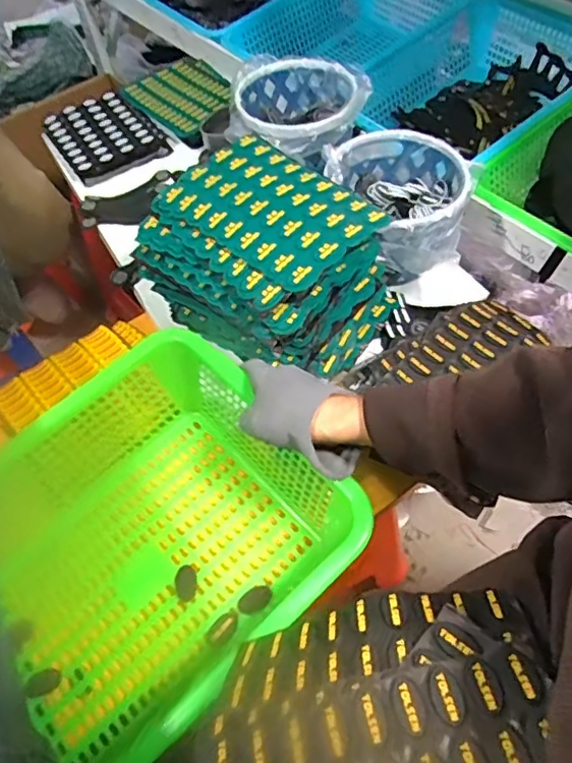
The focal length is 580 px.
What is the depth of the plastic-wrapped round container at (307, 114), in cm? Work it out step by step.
Endpoints: (233, 84), (354, 126)
Actual span ≈ 18.0 cm
Span in pixels = √((354 - 233)² + (126 - 84)²) = 128 px
Depth = focal length × actual span / span in pixels = 580 × 18.0 / 128 = 81.6 cm
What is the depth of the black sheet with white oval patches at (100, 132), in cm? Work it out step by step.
Endpoints: (43, 124), (172, 150)
Actual span ≈ 21.5 cm
Span in pixels = √((172 - 43)² + (150 - 124)²) = 132 px
Depth = focal length × actual span / span in pixels = 580 × 21.5 / 132 = 94.5 cm
